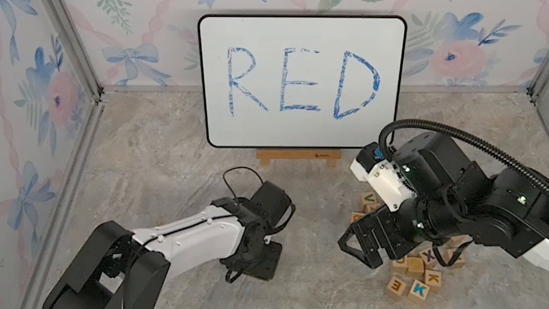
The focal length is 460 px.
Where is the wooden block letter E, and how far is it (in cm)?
(396, 286), 87.5 cm
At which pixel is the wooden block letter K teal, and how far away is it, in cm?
(417, 291), 86.7 cm
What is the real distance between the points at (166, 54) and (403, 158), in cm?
82.4
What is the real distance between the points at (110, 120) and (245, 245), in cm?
66.4
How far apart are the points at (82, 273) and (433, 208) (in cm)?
39.8
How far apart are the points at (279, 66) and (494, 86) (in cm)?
65.9
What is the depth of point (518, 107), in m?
1.210
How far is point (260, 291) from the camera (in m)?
0.899
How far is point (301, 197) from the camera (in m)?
1.032
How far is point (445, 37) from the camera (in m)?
1.154
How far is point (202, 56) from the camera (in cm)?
95.3
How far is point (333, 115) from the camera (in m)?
1.013
